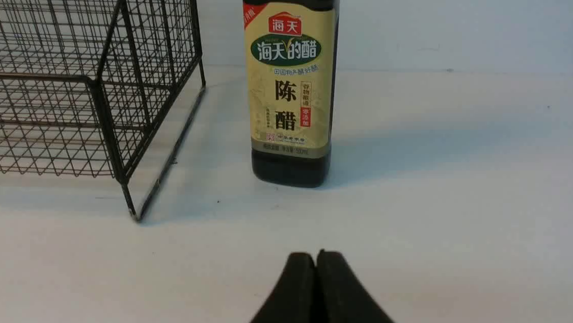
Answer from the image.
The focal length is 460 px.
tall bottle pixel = x=291, y=82
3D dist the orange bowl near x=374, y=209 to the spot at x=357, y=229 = not in the image
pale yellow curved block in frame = N
